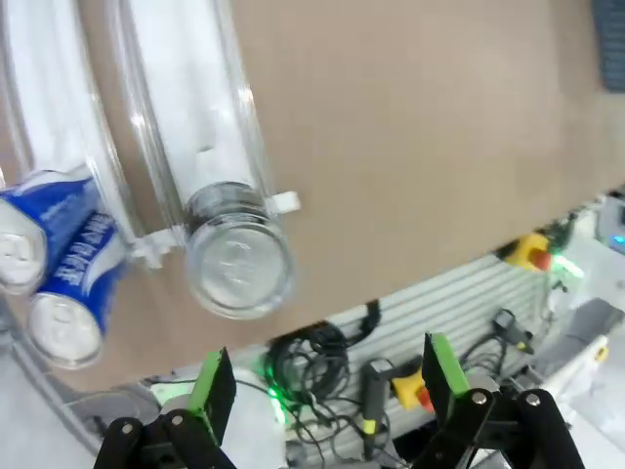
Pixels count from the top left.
What is the depth value of the point at (266, 128) in cm?
29
How far would I have to move to get from the point at (412, 110) to the point at (69, 231) in a straight line in cm?
32
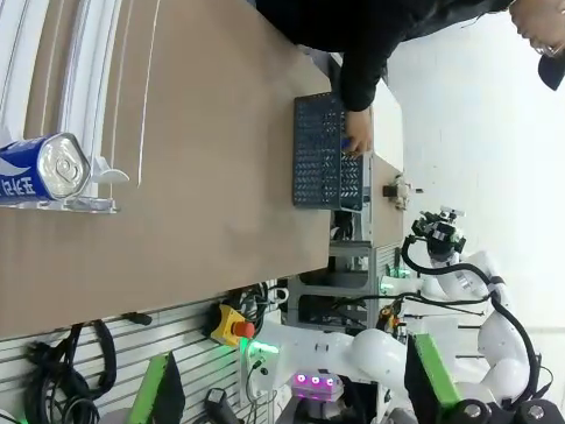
What is the depth value of the point at (383, 118) in cm?
308
How far would I have to move to get from the point at (430, 320) to the point at (383, 118) in a straight line in cm?
158
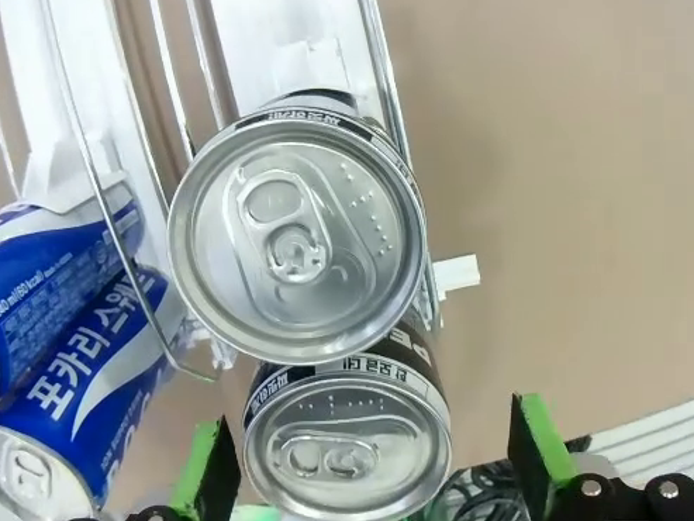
What is the depth value of the point at (477, 363) in cm?
28
How far would I have to move to get from the point at (190, 363) to the point at (86, 451) in a straight line in cm?
14
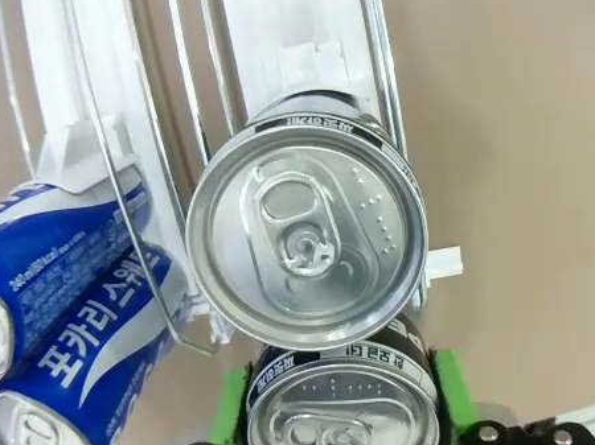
What is the depth value of the point at (355, 424) in cm?
12
How far would I have to move to get from the point at (355, 424) to the point at (541, 247) in a straight line in cm?
19
